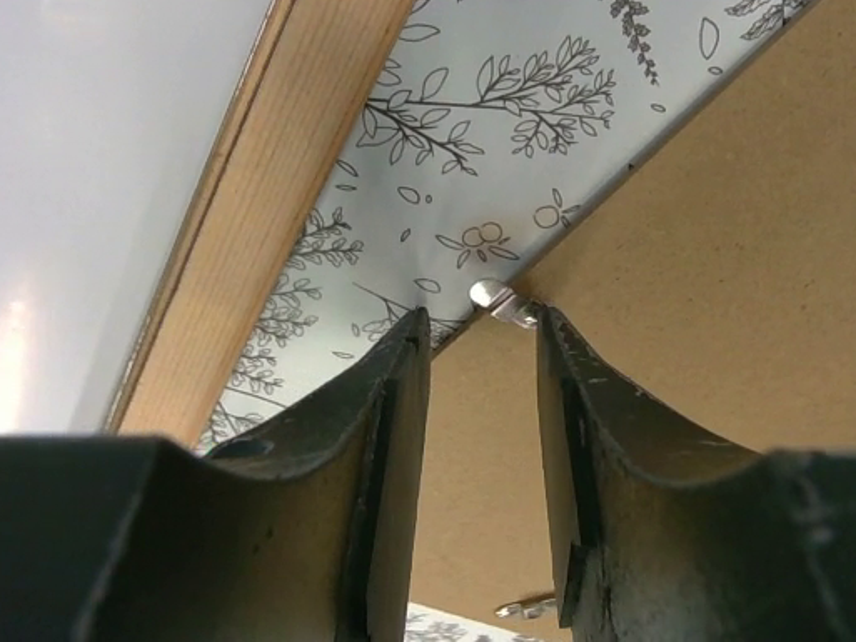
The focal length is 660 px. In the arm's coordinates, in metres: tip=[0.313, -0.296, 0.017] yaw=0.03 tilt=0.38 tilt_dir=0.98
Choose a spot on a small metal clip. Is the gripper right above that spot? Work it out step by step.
Small metal clip: pixel (488, 292)
Where the gripper would land: (475, 317)
Offset right in the image ≈ 0.003 m
Offset up in the image ≈ 0.006 m
Image right, in the arm's axes = (cos(yaw), sin(yaw)) = (cos(0.03), sin(0.03)) = (1.000, 0.030)
Image up, in the arm's axes = (-sin(yaw), cos(yaw)) = (-0.030, 1.000)
Move = offset right · image right + offset up · image up = 0.003 · (1.000, 0.030) + 0.006 · (-0.030, 1.000) = (0.003, 0.006) m
Target = tip + move = (0.313, -0.296) + (0.003, 0.006) = (0.316, -0.290) m
Distance to move = √(0.003² + 0.006²) = 0.007 m
Lined up (within 0.02 m)? 0.007 < 0.02, so yes
